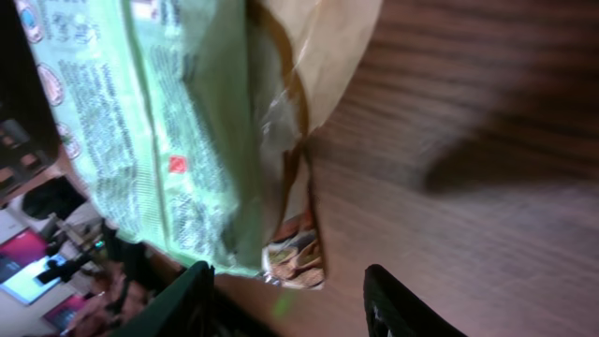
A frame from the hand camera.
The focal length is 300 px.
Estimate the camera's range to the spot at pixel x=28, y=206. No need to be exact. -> 2.7 m
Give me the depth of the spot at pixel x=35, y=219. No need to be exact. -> 2.7 m
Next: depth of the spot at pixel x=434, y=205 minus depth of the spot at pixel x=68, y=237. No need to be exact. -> -2.6 m
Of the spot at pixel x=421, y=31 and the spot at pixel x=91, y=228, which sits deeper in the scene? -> The spot at pixel x=91, y=228
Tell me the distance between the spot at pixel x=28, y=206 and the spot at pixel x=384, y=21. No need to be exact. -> 3.6 m
